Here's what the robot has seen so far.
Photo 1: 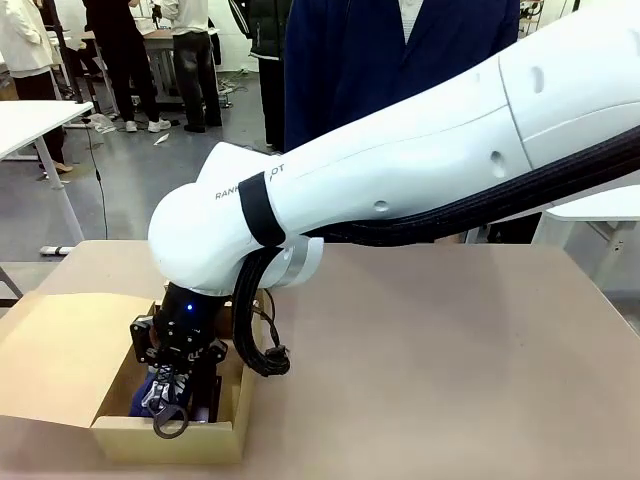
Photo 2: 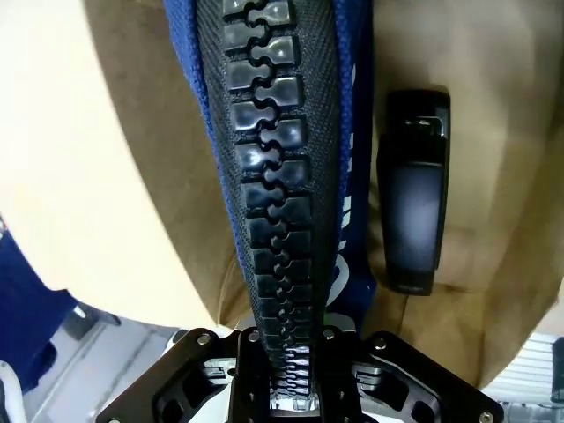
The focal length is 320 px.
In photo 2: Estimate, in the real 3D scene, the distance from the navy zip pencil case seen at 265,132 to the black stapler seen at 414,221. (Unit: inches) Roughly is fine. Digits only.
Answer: 4
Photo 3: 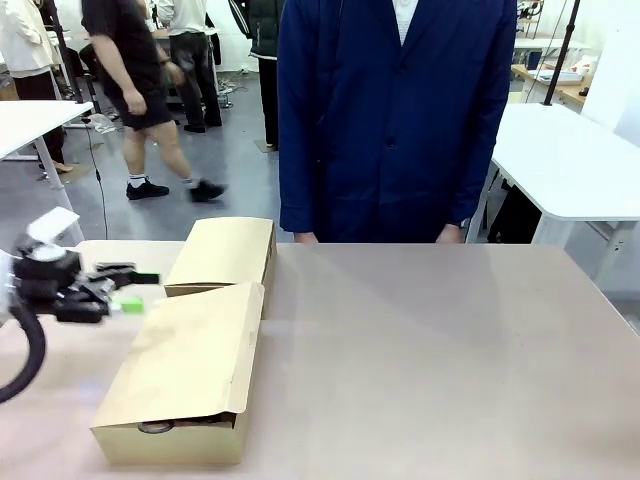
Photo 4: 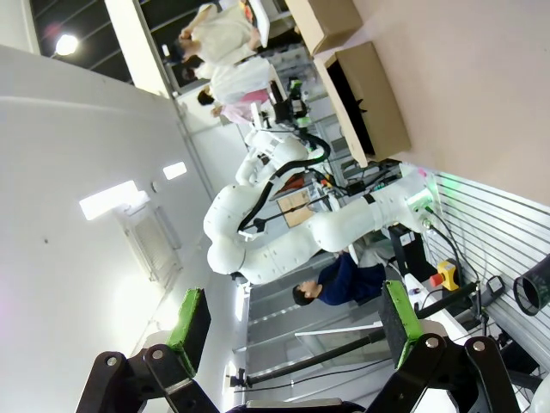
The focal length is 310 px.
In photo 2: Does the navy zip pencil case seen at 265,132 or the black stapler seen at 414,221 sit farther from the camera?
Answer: black stapler
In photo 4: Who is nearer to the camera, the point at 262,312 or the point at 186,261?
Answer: point at 186,261
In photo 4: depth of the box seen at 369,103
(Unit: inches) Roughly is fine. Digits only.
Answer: 23
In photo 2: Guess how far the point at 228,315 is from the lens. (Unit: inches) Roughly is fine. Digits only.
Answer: 9
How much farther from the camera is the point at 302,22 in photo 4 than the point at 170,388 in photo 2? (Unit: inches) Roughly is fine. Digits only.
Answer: 22
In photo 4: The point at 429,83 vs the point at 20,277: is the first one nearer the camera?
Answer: Yes
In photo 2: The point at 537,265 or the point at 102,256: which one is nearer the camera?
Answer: point at 537,265
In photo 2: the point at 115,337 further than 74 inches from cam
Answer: Yes
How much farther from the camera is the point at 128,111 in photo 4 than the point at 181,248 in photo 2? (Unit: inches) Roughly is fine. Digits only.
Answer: 133
